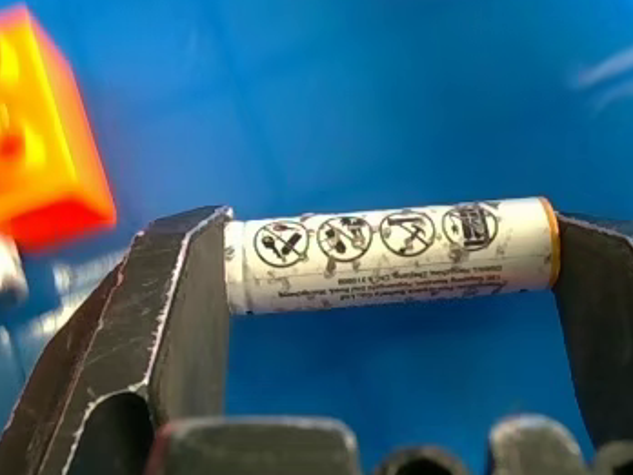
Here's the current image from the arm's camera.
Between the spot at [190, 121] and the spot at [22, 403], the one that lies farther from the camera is the spot at [190, 121].
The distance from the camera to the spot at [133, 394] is 6 cm.
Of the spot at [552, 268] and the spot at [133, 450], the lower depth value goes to the spot at [133, 450].
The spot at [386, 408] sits 11 cm from the camera.
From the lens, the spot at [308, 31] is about 13 cm away.
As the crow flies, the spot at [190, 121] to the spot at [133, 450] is 7 cm.
